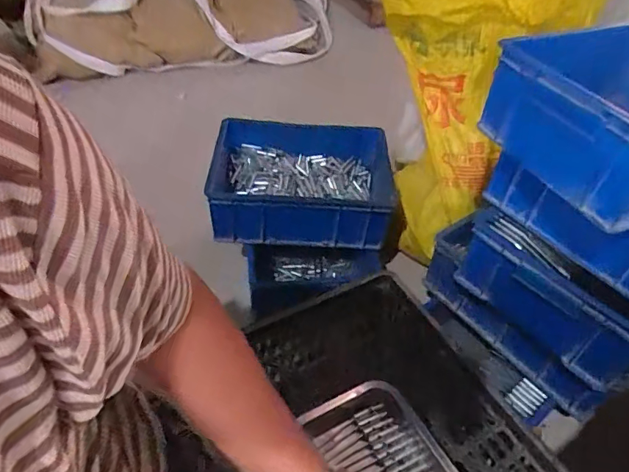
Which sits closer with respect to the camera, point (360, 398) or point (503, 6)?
point (360, 398)

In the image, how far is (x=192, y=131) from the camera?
2029 millimetres

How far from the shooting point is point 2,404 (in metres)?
0.231

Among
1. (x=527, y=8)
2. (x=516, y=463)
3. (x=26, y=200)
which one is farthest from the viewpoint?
(x=527, y=8)

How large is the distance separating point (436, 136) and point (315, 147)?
1.073 ft

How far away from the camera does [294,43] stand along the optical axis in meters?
1.898

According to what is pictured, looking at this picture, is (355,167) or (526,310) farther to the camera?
(355,167)

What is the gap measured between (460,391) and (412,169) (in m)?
0.744

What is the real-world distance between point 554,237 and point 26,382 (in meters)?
0.700

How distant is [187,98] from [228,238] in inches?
45.63

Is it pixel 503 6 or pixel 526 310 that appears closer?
pixel 526 310

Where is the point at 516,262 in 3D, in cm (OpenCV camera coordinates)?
(30.9, 4.1, 70.5)

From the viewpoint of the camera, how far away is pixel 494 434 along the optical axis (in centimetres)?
69.3

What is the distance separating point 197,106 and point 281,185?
1043 mm

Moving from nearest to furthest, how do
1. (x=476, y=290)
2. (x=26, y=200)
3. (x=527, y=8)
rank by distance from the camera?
(x=26, y=200) → (x=476, y=290) → (x=527, y=8)

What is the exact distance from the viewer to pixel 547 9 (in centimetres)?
83.9

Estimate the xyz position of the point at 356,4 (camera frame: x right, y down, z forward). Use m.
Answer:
(0.222, -1.219, 2.425)

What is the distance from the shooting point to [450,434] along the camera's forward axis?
703mm

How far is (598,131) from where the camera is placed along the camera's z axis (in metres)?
0.512

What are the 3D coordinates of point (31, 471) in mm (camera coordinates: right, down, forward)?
(-155, 129, 253)

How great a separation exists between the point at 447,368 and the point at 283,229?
47.9 centimetres

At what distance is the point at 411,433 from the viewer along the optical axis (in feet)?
2.206

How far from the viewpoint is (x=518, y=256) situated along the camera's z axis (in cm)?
70.2
